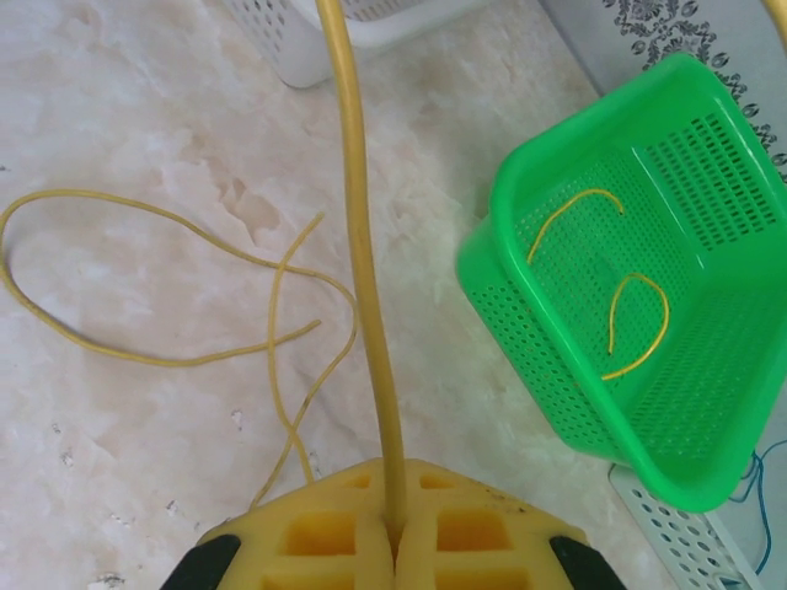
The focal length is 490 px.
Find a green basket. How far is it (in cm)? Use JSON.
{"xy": [668, 141], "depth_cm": 50.2}
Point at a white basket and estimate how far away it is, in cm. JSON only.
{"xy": [283, 27], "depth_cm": 28.3}
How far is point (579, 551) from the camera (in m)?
0.06
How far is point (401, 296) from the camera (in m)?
0.34
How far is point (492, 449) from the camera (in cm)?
34.9
